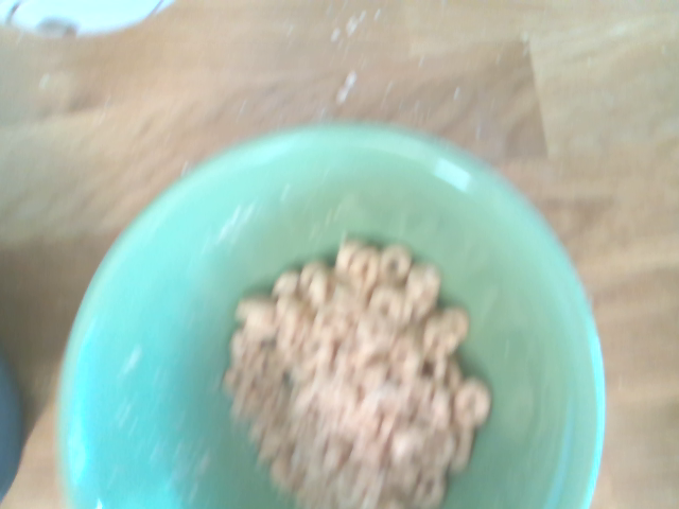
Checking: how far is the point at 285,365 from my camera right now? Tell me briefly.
The point at 285,365 is at a depth of 23.6 centimetres.

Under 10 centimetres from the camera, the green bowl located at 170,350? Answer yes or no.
no

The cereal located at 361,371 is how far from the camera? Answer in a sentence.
The camera is separated from the cereal located at 361,371 by 22.3 centimetres.

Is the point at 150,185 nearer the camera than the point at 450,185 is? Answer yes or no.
no

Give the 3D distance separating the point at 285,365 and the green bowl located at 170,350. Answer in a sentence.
A string stretched from the point at 285,365 to the green bowl located at 170,350 would measure 4.2 centimetres.

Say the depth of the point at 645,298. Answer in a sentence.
The z-distance from the camera to the point at 645,298 is 24.8 centimetres.

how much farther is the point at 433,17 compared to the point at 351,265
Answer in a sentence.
Along the optical axis, the point at 433,17 is offset behind the point at 351,265 by 3.6 centimetres.

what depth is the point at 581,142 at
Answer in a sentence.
In this image, the depth of the point at 581,142 is roughly 25.8 centimetres.

